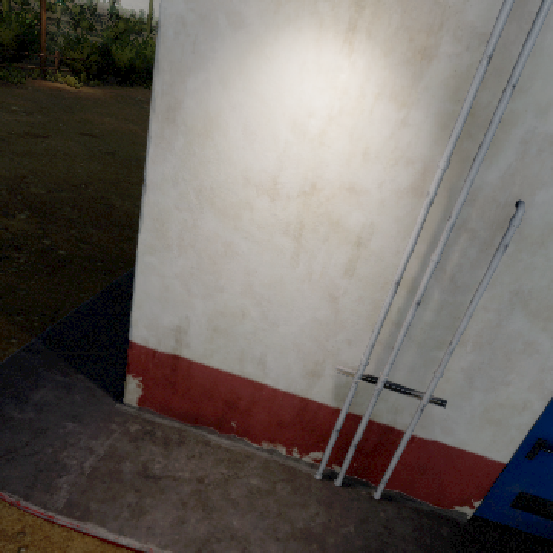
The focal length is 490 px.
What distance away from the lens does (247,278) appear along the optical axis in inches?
160

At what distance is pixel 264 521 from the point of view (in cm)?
391

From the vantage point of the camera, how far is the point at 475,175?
3298 millimetres

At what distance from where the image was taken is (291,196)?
375 centimetres

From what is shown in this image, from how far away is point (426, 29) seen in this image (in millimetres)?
3215

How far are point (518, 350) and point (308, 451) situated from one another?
2.12 meters

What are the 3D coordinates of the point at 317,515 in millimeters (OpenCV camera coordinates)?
(370, 2138, 4084)

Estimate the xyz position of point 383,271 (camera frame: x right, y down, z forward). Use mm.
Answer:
(833, -15, 3783)

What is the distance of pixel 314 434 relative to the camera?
4.47 meters

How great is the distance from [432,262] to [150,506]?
9.64 feet

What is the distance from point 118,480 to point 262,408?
4.54 feet

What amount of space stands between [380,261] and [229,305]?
52.0 inches

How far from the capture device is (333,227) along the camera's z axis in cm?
376

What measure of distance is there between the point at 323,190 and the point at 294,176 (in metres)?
0.23

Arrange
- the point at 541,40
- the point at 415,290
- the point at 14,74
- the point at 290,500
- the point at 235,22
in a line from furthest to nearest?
the point at 14,74
the point at 290,500
the point at 415,290
the point at 235,22
the point at 541,40

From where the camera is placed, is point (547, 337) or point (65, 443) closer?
point (547, 337)

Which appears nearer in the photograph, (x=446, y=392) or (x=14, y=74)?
(x=446, y=392)

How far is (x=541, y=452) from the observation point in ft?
13.4

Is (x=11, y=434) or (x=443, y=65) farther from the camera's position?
(x=11, y=434)

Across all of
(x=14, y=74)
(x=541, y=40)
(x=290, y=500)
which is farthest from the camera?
(x=14, y=74)

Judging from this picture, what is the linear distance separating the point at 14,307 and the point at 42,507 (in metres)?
3.07

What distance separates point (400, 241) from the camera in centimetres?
368

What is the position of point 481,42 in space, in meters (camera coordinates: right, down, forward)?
(1.25, -1.39, 3.16)
